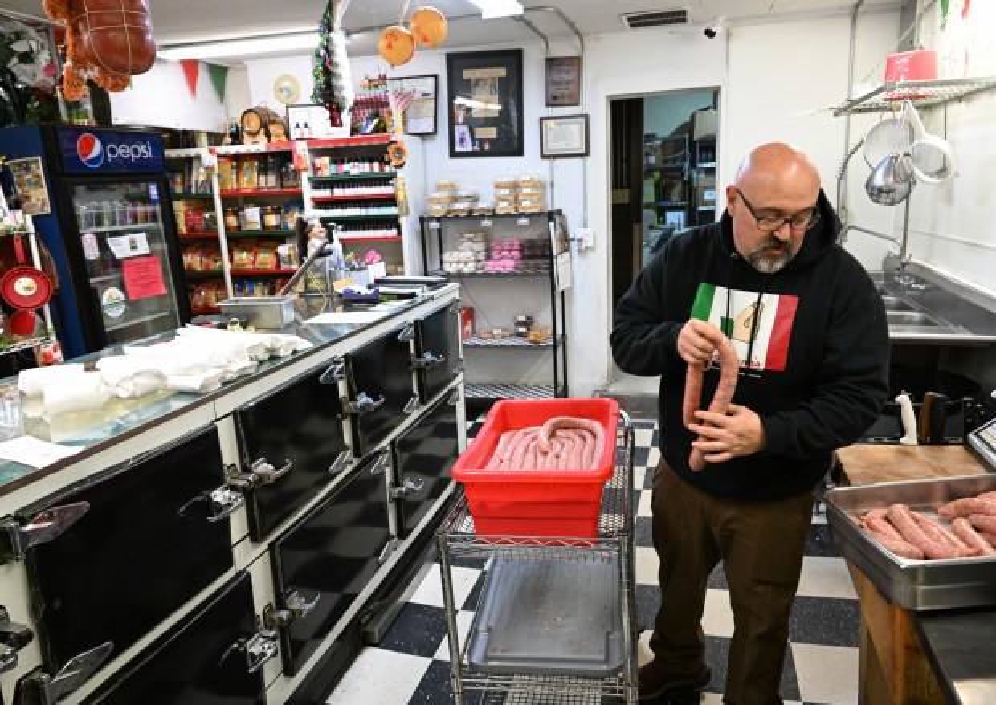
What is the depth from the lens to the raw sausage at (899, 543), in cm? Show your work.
Edge pixels: (869, 524), (918, 560)
Actual span parallel to the image plane ≈ 13.2 cm
Span in the image = √((918 - 869)² + (560 - 524)²) = 61 px
Focal length ≈ 710 px
Depth = focal length × actual span / span in the image = 710 × 13.2 / 61 = 153.6 cm
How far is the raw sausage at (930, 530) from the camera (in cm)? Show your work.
Edge pixels: (891, 505), (958, 557)
Actual span parallel to the image plane ≈ 19.1 cm
Span in the image = √((958 - 891)² + (557 - 505)²) = 85 px
Depth = focal length × actual span / span in the image = 710 × 19.1 / 85 = 159.5 cm
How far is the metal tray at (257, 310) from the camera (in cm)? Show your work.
Edge pixels: (220, 312), (296, 312)
Actual span parallel to the image plane ≈ 30.0 cm
Span in the image = 296 - 220 = 76 px
Depth = focal length × actual span / span in the image = 710 × 30.0 / 76 = 280.3 cm
